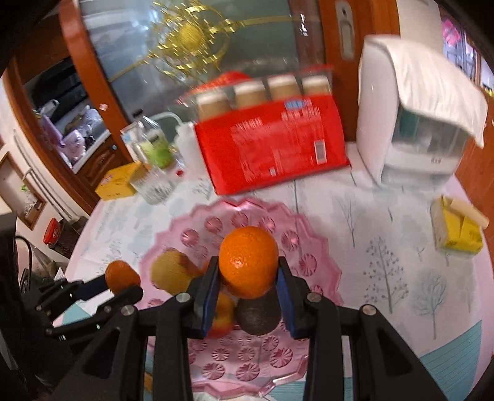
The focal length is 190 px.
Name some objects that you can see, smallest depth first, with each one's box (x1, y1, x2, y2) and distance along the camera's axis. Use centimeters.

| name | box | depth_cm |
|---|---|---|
| pink fruit plate | [137, 198, 342, 399] | 17.6 |
| dark green avocado | [235, 286, 281, 336] | 19.3 |
| red plastic package | [195, 95, 350, 195] | 31.5 |
| clear plastic container | [130, 166, 176, 205] | 40.6 |
| clear plastic bottle | [133, 110, 175, 169] | 42.5 |
| yellow box | [95, 162, 147, 200] | 45.9 |

